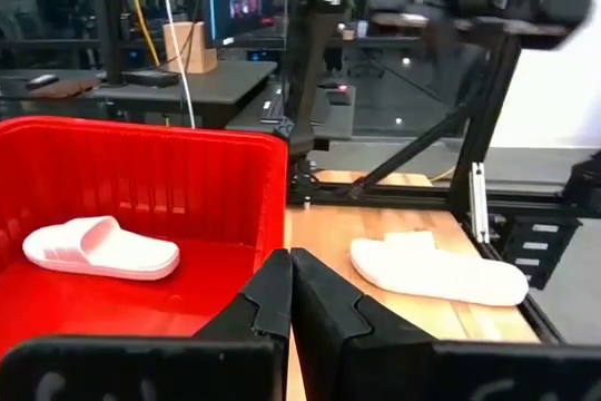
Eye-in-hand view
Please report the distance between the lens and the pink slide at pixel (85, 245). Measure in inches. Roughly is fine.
Depth: 22 in.

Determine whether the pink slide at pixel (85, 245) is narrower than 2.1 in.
No.

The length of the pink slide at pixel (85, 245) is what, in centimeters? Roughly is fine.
It's about 24 cm long.

